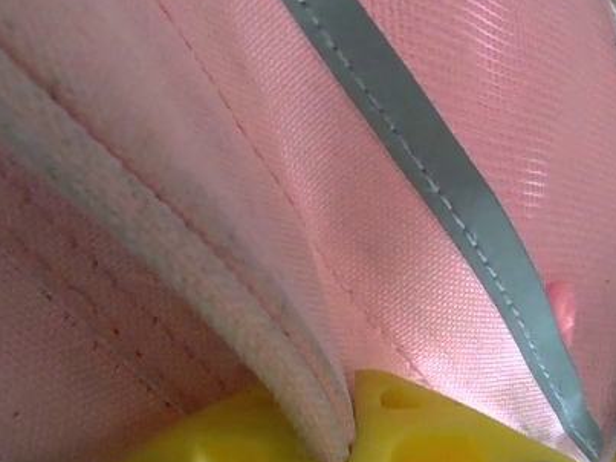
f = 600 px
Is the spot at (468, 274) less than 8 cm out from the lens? No
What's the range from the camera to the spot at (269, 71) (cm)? Roughly 8.8 cm.
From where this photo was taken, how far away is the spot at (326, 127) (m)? Around 0.095 m.
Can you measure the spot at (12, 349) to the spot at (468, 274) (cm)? 7.5 cm
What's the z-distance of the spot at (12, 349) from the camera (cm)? Close to 7.3 cm.
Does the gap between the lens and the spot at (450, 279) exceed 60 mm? Yes
